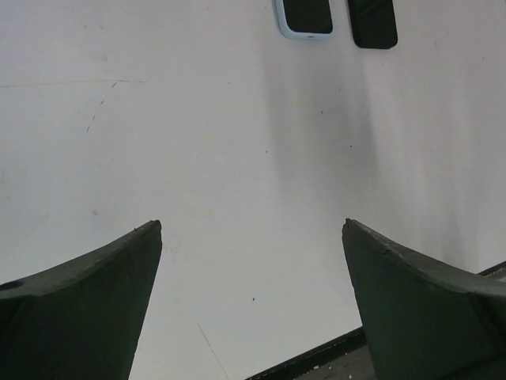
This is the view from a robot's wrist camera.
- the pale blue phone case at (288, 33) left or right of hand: right
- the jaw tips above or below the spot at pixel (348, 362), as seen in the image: above
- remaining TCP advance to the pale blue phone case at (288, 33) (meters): 0.287
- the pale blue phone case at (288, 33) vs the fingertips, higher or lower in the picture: higher
